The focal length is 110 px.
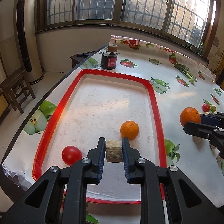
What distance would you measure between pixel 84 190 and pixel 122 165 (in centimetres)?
11.9

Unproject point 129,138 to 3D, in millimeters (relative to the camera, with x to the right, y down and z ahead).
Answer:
(30, 48, 184)

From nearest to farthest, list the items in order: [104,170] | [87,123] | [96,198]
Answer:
1. [96,198]
2. [104,170]
3. [87,123]

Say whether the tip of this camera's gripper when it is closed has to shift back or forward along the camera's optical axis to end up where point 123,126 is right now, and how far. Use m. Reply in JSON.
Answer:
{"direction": "forward", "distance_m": 0.055}

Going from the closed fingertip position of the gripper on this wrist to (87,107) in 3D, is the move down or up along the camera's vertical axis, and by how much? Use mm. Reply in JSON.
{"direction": "up", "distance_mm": 46}

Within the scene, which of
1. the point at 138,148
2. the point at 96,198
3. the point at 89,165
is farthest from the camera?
the point at 138,148

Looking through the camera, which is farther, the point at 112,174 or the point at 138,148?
the point at 138,148

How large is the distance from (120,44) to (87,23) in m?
1.106

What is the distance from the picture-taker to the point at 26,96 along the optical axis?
1091 mm

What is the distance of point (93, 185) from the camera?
5.27 inches

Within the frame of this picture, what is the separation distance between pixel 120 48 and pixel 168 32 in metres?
1.129

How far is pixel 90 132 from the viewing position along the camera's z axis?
0.195m

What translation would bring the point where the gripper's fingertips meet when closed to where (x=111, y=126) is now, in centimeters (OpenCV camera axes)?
(-0.1, -0.8, 7.9)

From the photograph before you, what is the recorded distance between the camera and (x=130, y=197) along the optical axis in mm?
126

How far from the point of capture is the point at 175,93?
322 millimetres

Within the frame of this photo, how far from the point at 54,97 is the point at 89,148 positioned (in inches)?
5.73

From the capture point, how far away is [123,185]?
0.139m

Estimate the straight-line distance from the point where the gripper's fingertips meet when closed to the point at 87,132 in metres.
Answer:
0.079

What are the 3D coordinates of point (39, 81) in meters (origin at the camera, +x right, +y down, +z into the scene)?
(-1.287, -0.546, 1.513)

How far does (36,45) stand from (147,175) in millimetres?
2213

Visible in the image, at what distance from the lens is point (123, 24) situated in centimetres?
104.3

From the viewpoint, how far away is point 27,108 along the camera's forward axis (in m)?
1.122

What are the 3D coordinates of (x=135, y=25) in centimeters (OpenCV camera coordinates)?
(30.4, -113.5, 102.3)

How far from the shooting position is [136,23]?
1.023 metres

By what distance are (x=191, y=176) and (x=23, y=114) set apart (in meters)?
1.629

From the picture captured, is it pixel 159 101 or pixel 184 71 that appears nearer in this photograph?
pixel 159 101

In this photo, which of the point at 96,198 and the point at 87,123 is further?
the point at 87,123
